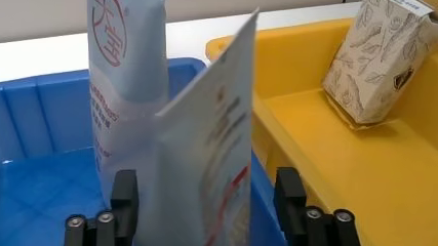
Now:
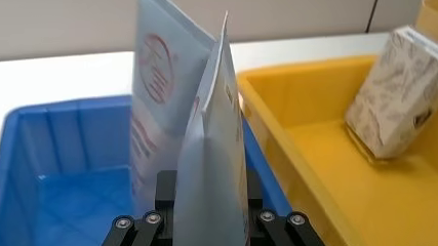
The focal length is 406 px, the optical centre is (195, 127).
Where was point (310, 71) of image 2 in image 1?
[284, 36]
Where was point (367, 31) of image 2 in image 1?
[344, 0]
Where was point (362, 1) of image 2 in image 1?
out of view
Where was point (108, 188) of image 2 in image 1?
[76, 169]
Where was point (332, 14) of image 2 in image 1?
out of view
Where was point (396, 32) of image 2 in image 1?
out of view
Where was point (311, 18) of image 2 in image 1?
out of view
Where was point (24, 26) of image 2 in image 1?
out of view
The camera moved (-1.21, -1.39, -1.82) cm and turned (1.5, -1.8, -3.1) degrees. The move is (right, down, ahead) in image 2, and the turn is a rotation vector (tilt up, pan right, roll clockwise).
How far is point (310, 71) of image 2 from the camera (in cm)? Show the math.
Same point in image 1: (284, 36)
Lens distortion: small
Corrected for the turn = (284, 36) rotated by (-1.5, 1.8, 3.1) degrees = (301, 52)
Parallax in y = 52 - 71 = -19 px
Pixels from centre = 52 - 127 = -75 px
Depth = (focal length * move down - pixels from centre * move ahead) / parallax = (406 * (-1.39) - (-75) * (-1.82)) / (-19) = (-564.34 - 136.5) / (-19) = -700.84 / (-19) = 36.9 cm
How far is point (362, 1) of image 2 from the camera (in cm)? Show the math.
Same point in image 1: out of view, so can't triangulate
Depth by eye ≈ 56.7 cm
